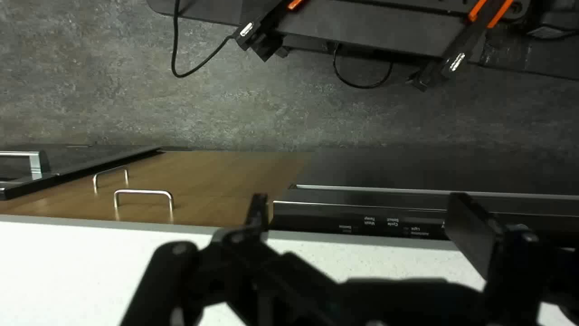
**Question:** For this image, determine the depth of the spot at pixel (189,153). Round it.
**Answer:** 122 centimeters

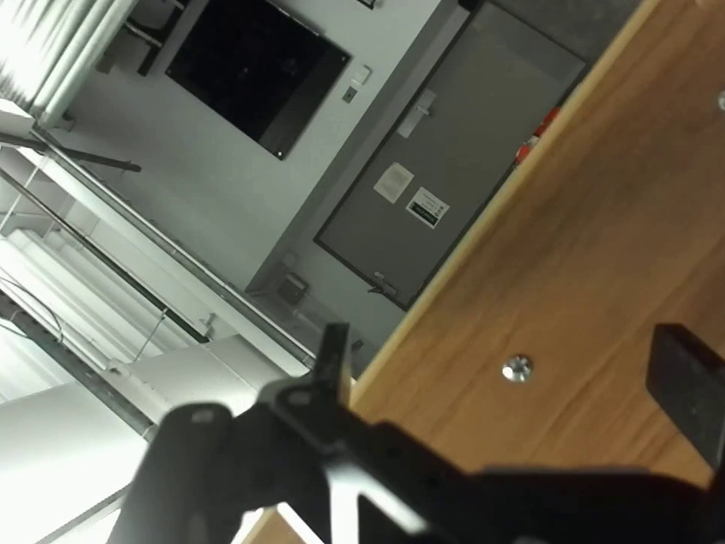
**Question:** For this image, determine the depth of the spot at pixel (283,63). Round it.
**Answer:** 451 centimeters

